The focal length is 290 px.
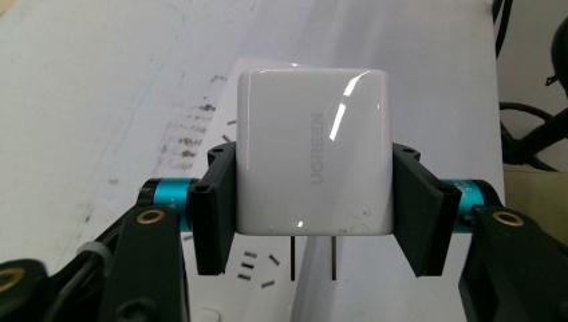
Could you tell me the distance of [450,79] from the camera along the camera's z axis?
25.3 cm

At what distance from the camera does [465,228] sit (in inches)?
2.68

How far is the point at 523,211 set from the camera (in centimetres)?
31.0

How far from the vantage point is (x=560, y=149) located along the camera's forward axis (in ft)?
2.756

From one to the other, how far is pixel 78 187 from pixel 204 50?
0.530 ft

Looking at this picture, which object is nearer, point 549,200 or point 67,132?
point 67,132

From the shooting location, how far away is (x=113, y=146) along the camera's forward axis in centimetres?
23.9

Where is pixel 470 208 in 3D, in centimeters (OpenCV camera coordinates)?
(4.3, 1.1, 6.7)

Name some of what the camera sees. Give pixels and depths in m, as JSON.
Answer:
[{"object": "glossy white cube-shaped plug-in charger", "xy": [312, 157], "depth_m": 0.075}]

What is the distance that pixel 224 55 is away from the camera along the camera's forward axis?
27.6 centimetres

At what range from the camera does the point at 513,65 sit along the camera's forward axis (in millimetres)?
991

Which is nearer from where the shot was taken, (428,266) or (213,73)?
(428,266)

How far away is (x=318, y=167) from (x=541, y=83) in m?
1.246

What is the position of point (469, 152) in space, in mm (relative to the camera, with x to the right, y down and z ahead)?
(144, -7, 224)

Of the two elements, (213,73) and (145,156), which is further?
(213,73)

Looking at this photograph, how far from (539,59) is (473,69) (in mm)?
1062

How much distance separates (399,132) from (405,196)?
0.576 feet

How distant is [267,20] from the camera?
29.3 centimetres
